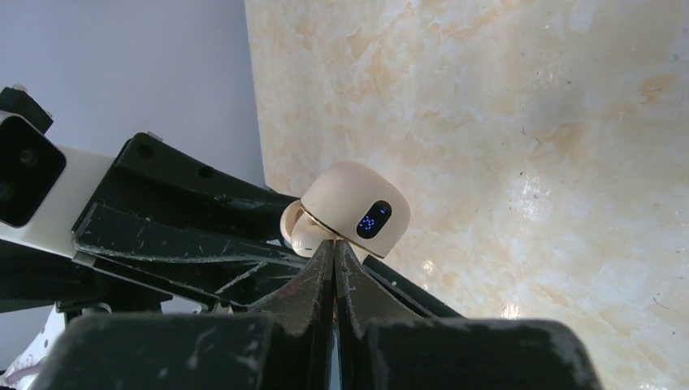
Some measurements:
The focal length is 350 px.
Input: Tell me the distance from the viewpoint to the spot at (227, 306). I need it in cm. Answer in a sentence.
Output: The depth of the spot at (227, 306) is 21.3 centimetres.
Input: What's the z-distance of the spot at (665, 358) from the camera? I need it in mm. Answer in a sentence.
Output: The estimated depth of the spot at (665, 358) from the camera is 201 millimetres.
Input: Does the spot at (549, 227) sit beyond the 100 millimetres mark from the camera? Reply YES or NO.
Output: YES
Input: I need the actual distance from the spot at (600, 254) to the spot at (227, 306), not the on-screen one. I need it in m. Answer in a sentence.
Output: The segment joining the spot at (600, 254) and the spot at (227, 306) has a length of 0.233 metres.
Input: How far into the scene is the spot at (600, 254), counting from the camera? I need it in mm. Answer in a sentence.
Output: In this image, the depth of the spot at (600, 254) is roughly 216 millimetres.
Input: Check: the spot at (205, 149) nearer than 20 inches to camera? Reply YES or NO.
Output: NO
